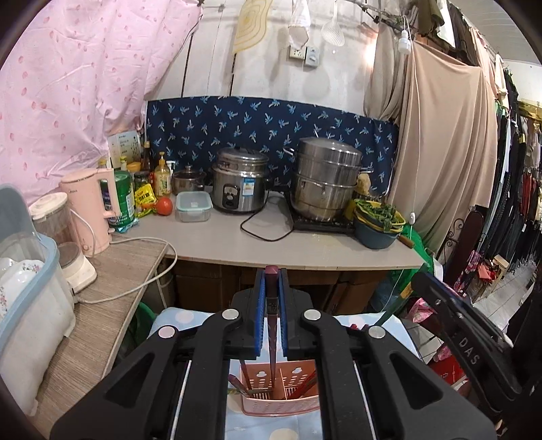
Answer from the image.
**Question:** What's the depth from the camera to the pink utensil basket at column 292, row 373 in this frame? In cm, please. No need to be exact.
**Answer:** The pink utensil basket at column 292, row 373 appears at a camera distance of 28 cm.

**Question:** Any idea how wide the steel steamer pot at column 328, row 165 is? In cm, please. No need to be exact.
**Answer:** The breadth of the steel steamer pot at column 328, row 165 is about 27 cm.

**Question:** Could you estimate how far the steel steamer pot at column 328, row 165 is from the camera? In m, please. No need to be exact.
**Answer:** From where the picture was taken, the steel steamer pot at column 328, row 165 is about 0.74 m away.

